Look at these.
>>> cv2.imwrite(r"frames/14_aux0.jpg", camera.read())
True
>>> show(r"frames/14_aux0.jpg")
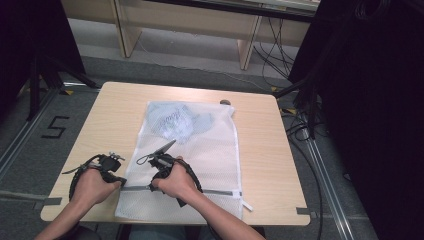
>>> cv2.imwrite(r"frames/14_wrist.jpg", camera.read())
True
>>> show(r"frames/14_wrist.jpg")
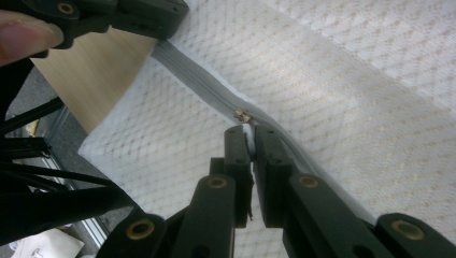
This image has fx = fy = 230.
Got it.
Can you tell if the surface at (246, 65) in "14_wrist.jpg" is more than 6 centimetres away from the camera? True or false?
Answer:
True.
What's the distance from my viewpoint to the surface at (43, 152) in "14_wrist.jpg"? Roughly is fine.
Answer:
Approximately 117 centimetres.
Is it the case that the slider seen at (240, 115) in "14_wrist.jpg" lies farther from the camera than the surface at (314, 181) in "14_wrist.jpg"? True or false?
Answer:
True.
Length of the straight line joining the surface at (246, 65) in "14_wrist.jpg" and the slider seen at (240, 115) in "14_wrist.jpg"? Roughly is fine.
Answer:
Approximately 3 centimetres.
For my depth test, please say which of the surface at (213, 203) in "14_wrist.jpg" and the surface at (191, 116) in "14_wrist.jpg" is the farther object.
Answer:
The surface at (191, 116) in "14_wrist.jpg".
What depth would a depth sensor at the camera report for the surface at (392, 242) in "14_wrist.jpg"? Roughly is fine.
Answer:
Approximately 5 centimetres.
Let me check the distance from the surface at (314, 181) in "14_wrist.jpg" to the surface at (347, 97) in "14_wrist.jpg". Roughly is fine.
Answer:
Approximately 7 centimetres.
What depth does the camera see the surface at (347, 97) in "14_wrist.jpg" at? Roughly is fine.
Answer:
Approximately 12 centimetres.
